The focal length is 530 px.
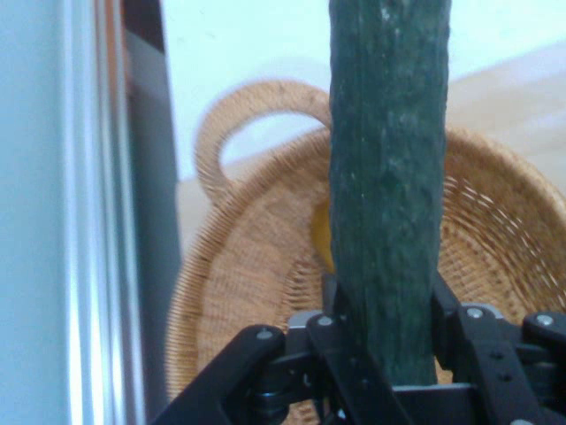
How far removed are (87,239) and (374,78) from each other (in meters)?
0.363

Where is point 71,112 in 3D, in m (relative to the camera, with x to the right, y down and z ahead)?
(-0.193, -0.091, 0.491)

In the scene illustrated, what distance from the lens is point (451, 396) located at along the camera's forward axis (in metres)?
0.112

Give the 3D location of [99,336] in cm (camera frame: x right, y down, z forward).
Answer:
(-14.1, 9.6, 41.2)

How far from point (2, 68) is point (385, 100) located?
43.7 centimetres

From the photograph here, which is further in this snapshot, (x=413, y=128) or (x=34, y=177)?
(x=34, y=177)

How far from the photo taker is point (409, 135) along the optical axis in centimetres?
13.7

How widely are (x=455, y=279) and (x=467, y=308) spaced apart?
20.8cm

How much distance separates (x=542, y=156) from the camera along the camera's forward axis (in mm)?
337

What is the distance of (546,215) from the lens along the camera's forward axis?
27.7 cm

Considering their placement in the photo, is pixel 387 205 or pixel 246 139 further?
pixel 246 139

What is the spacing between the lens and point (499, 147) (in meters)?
0.288

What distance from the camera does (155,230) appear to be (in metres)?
0.475

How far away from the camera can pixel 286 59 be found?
44.1 cm

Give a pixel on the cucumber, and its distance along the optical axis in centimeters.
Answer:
(389, 176), 13.9 centimeters

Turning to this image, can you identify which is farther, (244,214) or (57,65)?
(57,65)

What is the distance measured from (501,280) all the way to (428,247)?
207 mm

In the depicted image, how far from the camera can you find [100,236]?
17.30 inches
